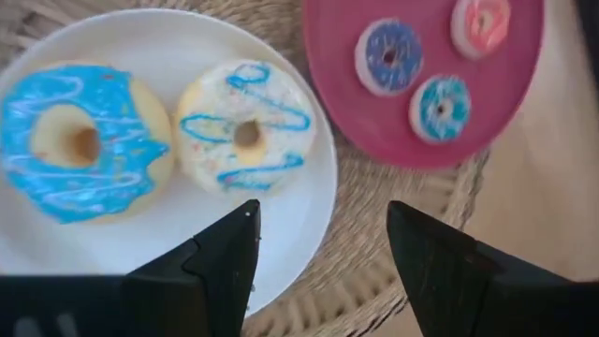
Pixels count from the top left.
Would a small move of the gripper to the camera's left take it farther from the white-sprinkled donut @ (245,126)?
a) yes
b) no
b

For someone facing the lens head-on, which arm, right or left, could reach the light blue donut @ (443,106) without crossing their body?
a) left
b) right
a

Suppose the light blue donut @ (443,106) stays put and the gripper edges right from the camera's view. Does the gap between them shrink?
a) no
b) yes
b

